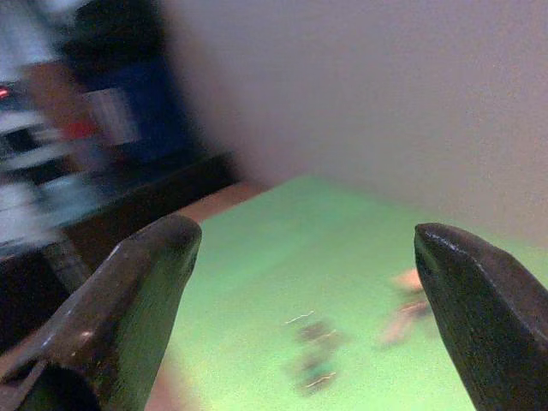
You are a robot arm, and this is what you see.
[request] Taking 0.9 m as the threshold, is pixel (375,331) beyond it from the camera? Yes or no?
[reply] No.
